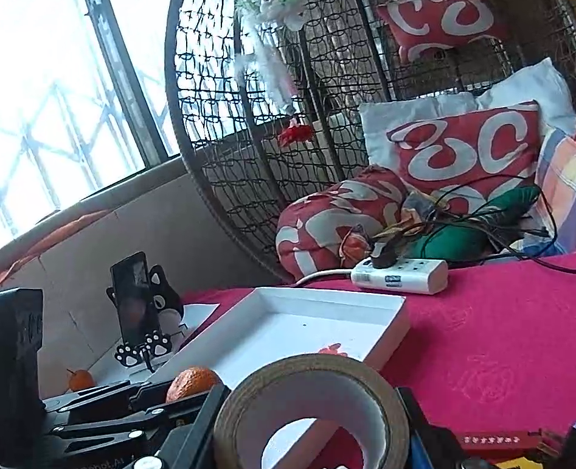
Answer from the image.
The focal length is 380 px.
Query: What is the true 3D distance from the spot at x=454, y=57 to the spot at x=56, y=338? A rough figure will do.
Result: About 47 in.
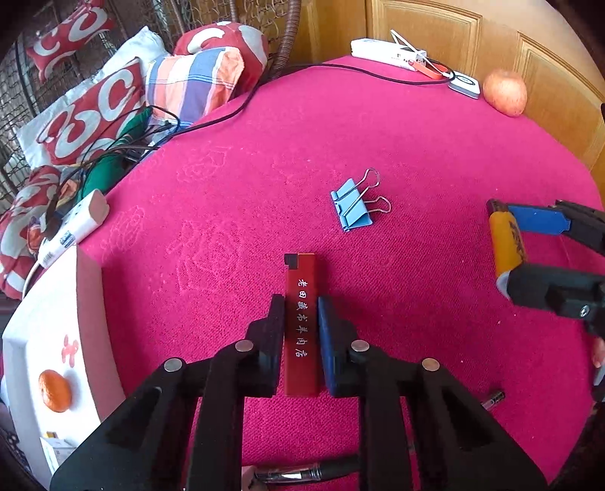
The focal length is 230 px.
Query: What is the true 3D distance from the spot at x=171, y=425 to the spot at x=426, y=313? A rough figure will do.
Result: About 5 in.
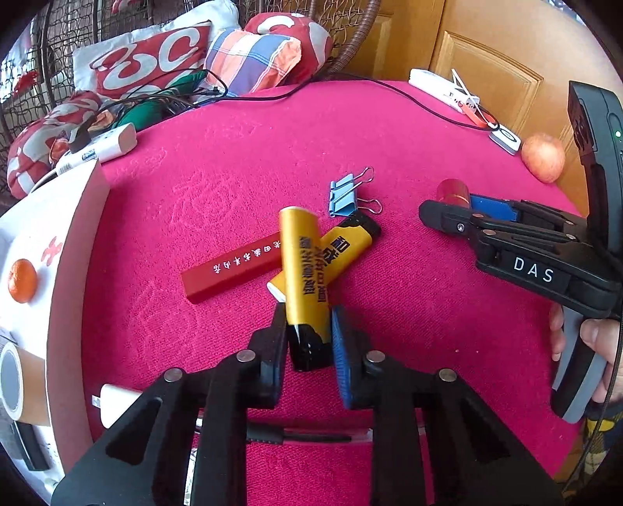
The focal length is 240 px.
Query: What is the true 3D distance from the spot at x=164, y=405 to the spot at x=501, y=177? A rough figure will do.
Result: About 15 in.
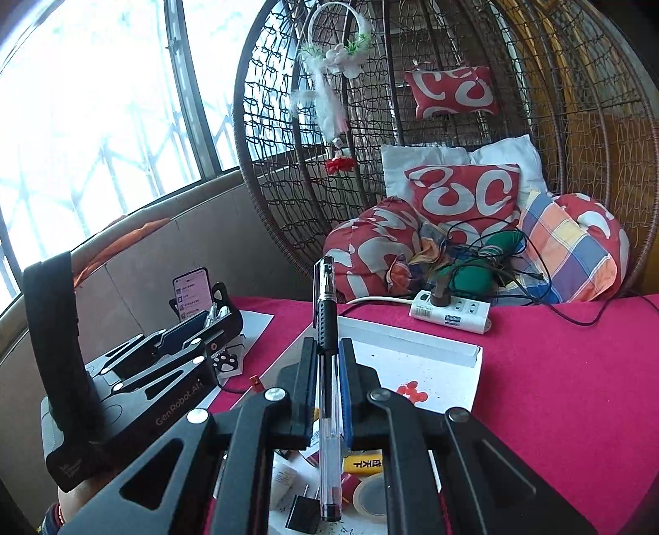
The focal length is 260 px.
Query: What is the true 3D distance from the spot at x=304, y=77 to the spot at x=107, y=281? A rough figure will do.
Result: About 27 in.
